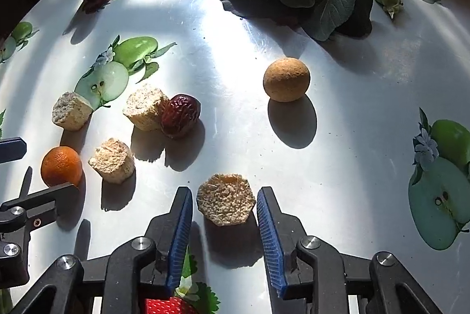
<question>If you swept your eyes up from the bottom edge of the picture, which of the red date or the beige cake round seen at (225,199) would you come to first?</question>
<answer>the beige cake round</answer>
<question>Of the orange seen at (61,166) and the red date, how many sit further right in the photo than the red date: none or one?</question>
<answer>none</answer>
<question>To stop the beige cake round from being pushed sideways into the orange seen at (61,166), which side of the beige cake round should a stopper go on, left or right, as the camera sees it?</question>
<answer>left</answer>
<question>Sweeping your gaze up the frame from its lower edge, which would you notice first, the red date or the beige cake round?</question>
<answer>the beige cake round</answer>
